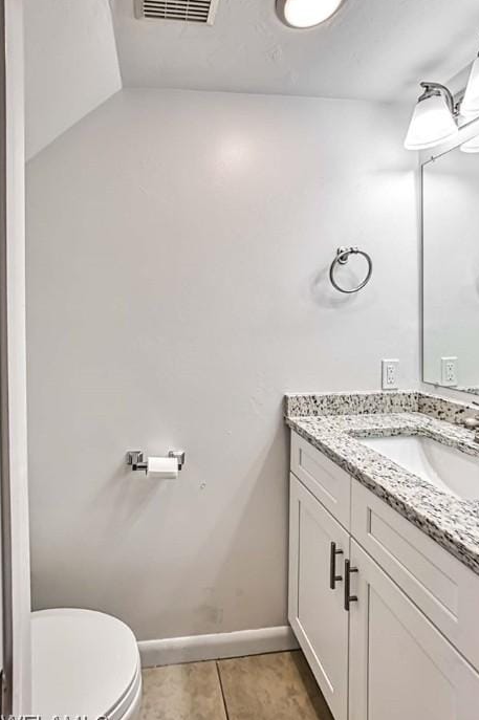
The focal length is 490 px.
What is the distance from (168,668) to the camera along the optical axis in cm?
188

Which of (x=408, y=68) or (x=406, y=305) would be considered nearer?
(x=408, y=68)

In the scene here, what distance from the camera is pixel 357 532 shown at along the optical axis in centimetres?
132

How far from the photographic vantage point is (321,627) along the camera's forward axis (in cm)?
159

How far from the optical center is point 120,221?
5.84ft

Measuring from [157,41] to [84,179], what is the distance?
1.72 feet

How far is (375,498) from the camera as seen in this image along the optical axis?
121 centimetres

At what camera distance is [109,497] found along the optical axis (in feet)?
6.06

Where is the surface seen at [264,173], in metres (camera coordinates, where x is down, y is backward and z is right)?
(-0.72, -1.86, 0.10)

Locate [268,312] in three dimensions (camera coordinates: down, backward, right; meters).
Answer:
(-0.18, -1.89, 0.11)

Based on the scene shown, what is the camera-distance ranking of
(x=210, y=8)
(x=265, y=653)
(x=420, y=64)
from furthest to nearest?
(x=265, y=653) > (x=420, y=64) > (x=210, y=8)

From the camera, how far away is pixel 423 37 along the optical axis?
57.9 inches

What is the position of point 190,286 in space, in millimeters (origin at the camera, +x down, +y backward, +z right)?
(-278, -1840, -185)

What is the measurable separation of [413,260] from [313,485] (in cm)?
100

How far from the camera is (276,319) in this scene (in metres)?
1.90

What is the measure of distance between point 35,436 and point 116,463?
1.00 ft

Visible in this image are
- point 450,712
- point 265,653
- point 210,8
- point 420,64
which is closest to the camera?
point 450,712

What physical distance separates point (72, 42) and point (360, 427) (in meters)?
1.48

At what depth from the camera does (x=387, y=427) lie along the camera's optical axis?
1747mm

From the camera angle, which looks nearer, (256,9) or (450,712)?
(450,712)

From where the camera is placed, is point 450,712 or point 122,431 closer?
point 450,712

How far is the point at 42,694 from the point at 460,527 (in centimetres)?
106

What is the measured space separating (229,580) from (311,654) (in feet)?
1.35
